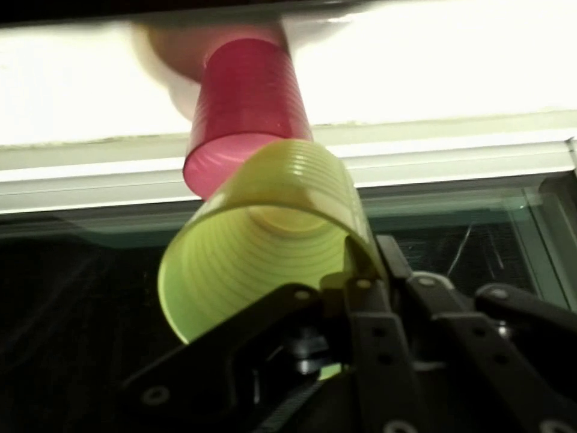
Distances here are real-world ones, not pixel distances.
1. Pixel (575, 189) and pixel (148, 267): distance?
Straight line: 35 cm.
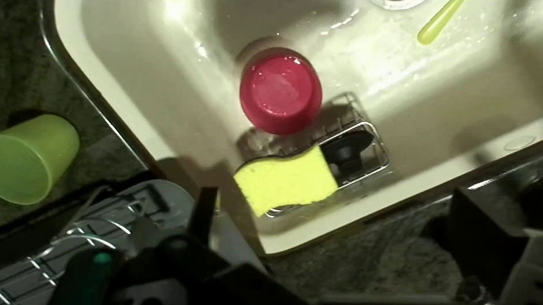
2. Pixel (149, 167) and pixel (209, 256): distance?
Straight line: 40 cm.
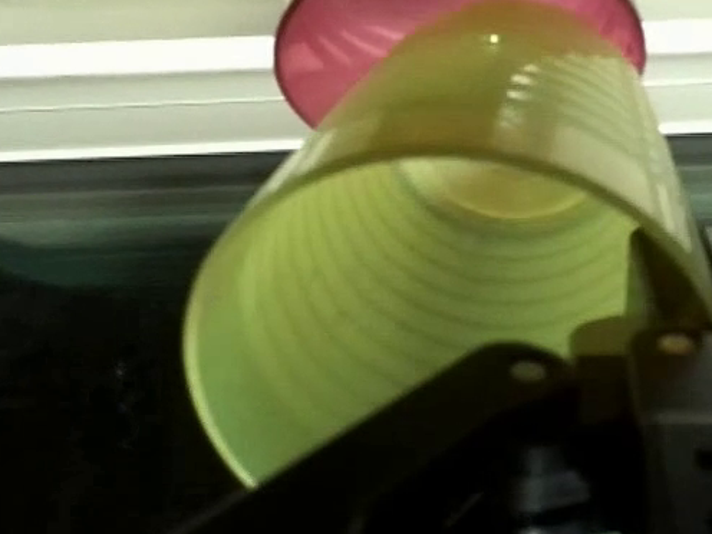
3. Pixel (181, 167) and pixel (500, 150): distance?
Straight line: 20 cm.
